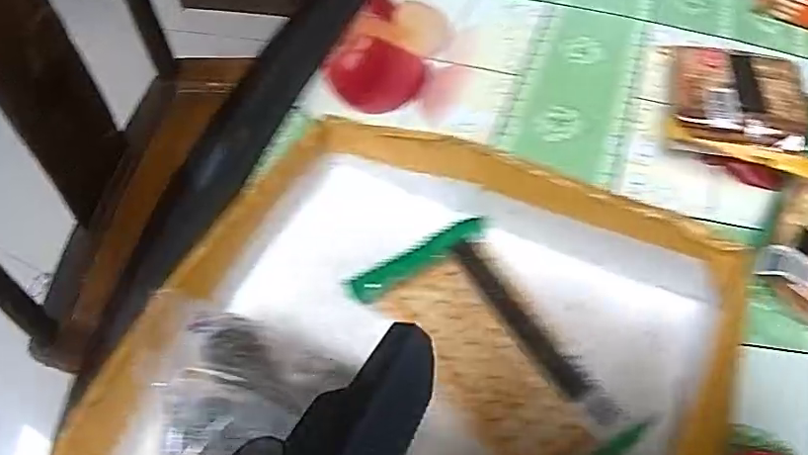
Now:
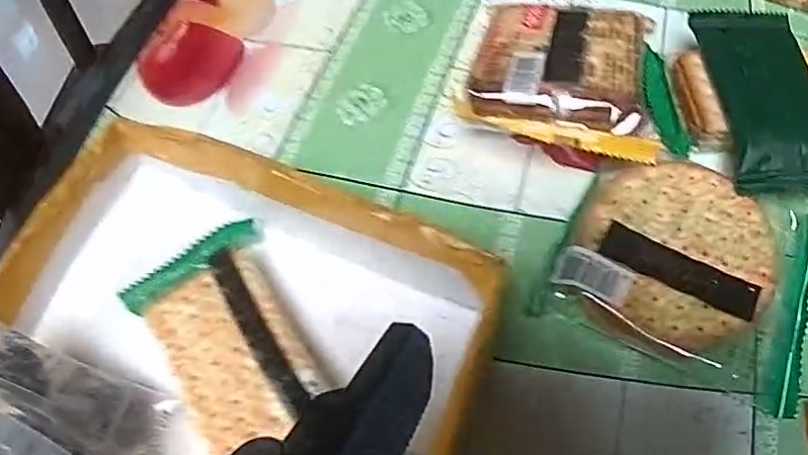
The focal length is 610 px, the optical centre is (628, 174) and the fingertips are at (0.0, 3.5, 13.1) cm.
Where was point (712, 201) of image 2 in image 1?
out of view
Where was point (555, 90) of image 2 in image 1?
[749, 119]
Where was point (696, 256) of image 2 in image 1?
out of view
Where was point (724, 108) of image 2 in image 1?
out of view
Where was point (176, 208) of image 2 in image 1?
[389, 205]
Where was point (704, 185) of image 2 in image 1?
out of view
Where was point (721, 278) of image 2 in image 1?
out of view
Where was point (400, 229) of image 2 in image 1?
[655, 224]
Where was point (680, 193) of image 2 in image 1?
out of view
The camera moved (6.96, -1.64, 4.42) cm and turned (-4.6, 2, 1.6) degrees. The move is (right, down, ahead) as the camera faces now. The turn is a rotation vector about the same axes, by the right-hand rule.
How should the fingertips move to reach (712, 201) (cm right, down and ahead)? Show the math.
In image 1: out of view, so can't triangulate
Depth ~ 22.3 cm
Right of the camera = (x - centre x) * depth / focal length = (712 - 628) * 22.3 / 610 = 3.1 cm
Down from the camera = (y - centre y) * depth / focal length = (201 - 174) * 22.3 / 610 = 1.0 cm
Offset = (right, down, depth) - fingertips = (3.1, 1.0, 22.3) - (0.0, 3.5, 13.1) = (3.1, -2.5, 9.2) cm
Between the fingers? no
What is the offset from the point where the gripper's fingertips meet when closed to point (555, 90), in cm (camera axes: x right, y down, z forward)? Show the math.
In image 1: (749, 119)
Lens distortion: small
Without the rotation = (749, 119) rotated by (4.6, -2, -1.6) degrees = (726, 67)
Disparity in x = 726 - 555 = 171 px
Pixels from centre = 726 - 628 = 98 px
Depth = (focal length * move right - pixels from centre * move ahead) / disparity = (610 * 6.96 - 98 * 4.42) / 171 = (4245.6 - 433.16) / 171 = 3812.44 / 171 = 22.3 cm
Right of the camera = (x - centre x) * depth / focal length = (555 - 628) * 22.3 / 610 = -2.7 cm
Down from the camera = (y - centre y) * depth / focal length = (90 - 174) * 22.3 / 610 = -3.1 cm
Offset = (right, down, depth) - fingertips = (-2.7, -3.1, 22.3) - (0.0, 3.5, 13.1) = (-2.7, -6.6, 9.2) cm
Between the fingers? no
